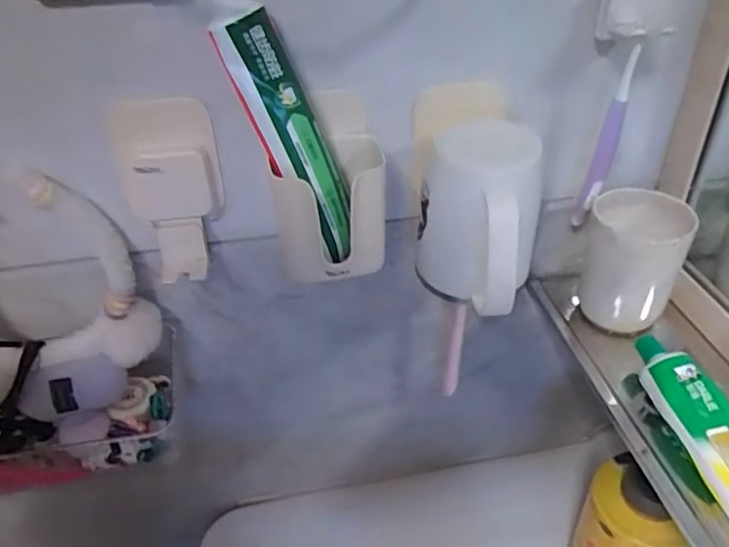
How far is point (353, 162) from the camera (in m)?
0.401
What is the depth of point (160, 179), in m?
0.412
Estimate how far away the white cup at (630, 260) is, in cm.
49.9
